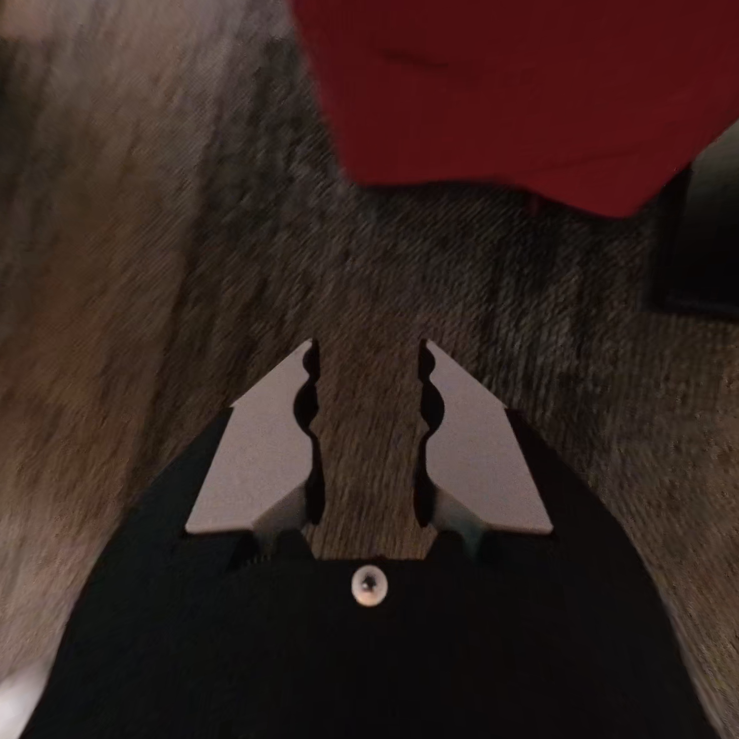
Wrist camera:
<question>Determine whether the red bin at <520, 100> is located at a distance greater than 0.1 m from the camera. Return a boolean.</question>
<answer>True</answer>
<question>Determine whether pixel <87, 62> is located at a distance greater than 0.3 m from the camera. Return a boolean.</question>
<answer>True</answer>
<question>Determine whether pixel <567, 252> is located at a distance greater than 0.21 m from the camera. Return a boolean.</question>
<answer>True</answer>
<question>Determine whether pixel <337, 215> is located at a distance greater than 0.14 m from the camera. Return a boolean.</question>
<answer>True</answer>
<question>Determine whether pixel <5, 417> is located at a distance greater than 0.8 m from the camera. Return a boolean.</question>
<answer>False</answer>
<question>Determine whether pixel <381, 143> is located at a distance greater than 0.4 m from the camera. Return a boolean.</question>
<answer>False</answer>
